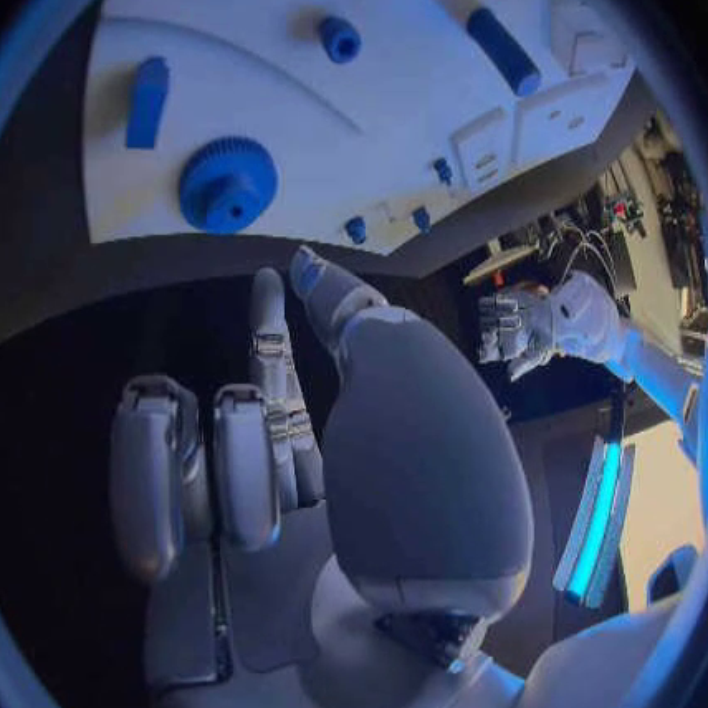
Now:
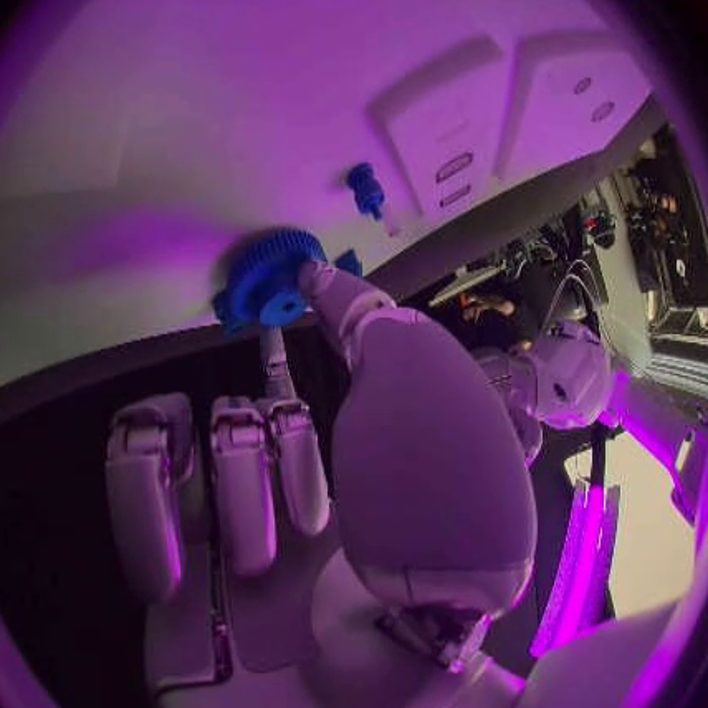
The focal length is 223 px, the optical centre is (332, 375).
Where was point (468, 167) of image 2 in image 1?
[494, 161]
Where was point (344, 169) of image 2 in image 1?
[434, 160]
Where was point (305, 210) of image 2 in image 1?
[412, 177]
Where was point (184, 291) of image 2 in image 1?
[340, 209]
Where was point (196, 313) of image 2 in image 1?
[333, 229]
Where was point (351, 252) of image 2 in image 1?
[423, 208]
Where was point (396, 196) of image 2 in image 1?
[454, 175]
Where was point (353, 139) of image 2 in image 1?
[441, 148]
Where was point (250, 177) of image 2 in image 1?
[401, 157]
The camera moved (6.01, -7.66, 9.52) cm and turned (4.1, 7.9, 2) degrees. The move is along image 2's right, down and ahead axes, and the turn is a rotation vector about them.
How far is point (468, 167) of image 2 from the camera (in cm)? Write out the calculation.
Same point in image 1: (494, 161)
Lens distortion: too large to triangulate
Estimated depth ≈ 9.4 cm
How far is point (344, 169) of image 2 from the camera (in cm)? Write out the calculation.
Same point in image 1: (434, 160)
Lens distortion: too large to triangulate
Estimated depth ≈ 8.3 cm
